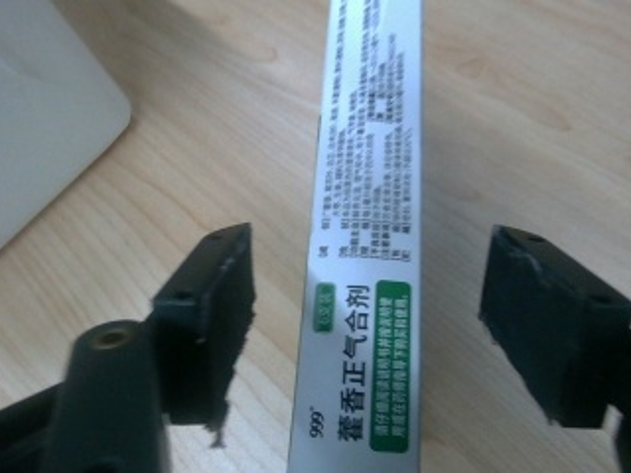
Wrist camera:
Tell me by how much the spot at pixel (144, 66) is farther from the camera than the spot at pixel (557, 265). Give it in centimeters. Roughly is fine. -> 17 centimeters
